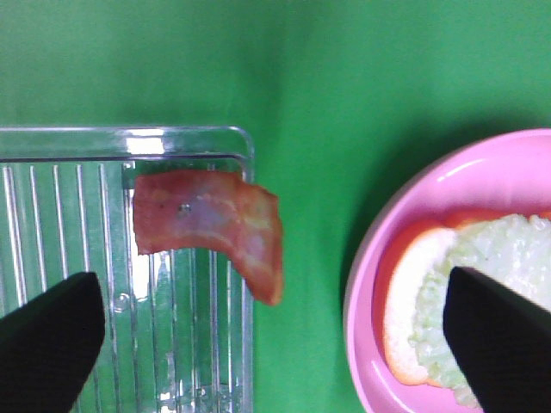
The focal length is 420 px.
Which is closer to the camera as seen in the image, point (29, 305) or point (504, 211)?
point (29, 305)

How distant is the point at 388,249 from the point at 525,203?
92mm

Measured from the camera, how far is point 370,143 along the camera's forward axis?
0.24 meters

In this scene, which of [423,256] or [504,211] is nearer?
[423,256]

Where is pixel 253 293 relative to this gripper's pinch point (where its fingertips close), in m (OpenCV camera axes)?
(-0.008, 0.010, 0.048)

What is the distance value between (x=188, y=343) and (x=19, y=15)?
0.620 ft

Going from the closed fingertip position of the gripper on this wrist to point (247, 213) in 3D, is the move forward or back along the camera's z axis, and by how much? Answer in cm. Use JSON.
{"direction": "forward", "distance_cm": 5.2}

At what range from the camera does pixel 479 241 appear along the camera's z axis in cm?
22.7

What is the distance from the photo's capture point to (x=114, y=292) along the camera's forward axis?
0.23 meters

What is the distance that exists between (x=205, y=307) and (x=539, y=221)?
190mm

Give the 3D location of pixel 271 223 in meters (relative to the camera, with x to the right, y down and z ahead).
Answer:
(-0.001, 0.013, 0.153)

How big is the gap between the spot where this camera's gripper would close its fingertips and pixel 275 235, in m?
0.04

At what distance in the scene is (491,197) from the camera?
0.825 feet

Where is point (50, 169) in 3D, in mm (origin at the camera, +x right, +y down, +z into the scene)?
(-112, -9, 216)

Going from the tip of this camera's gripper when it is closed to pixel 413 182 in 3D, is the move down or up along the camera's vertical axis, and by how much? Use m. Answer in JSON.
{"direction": "up", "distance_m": 0.034}

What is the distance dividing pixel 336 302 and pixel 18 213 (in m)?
0.18

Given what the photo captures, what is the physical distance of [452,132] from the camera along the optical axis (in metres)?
0.25

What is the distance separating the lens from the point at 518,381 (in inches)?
3.55

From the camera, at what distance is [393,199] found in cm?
22.5

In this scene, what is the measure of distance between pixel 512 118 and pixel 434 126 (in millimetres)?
49

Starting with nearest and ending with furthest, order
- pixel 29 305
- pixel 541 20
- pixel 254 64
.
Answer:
pixel 29 305, pixel 254 64, pixel 541 20

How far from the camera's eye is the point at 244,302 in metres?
0.25

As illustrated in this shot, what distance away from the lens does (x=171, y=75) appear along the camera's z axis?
0.22 m

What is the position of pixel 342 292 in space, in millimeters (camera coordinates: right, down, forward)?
(41, 63, 255)

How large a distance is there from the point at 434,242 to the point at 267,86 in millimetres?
122

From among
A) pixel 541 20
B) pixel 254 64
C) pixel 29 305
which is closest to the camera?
pixel 29 305
